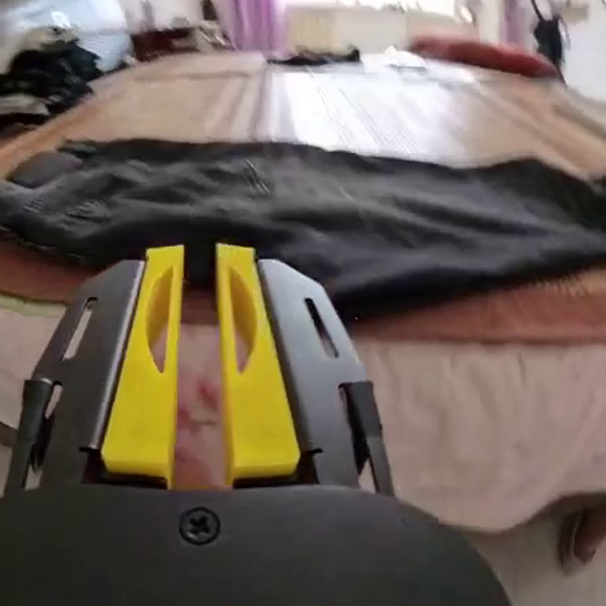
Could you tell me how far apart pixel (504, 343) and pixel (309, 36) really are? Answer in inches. 239.8 inches
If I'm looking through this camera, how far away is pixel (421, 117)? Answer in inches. 43.7 inches
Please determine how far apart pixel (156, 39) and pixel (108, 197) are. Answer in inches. 134.2 inches
